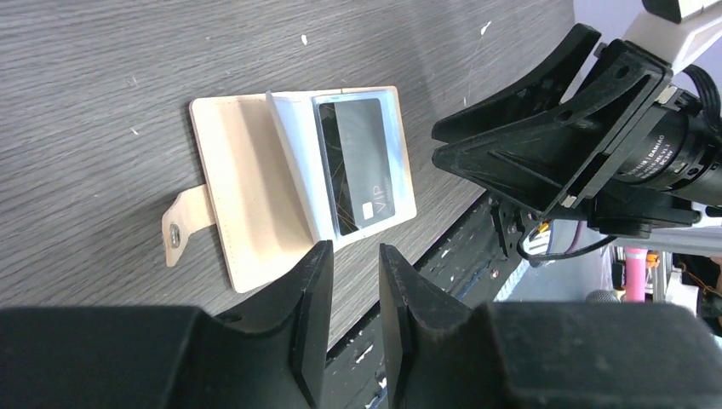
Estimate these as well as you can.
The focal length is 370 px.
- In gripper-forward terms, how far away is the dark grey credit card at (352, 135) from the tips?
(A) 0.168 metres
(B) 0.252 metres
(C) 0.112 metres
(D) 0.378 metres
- (C) 0.112 metres
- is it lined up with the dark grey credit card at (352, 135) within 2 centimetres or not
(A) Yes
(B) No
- (B) No
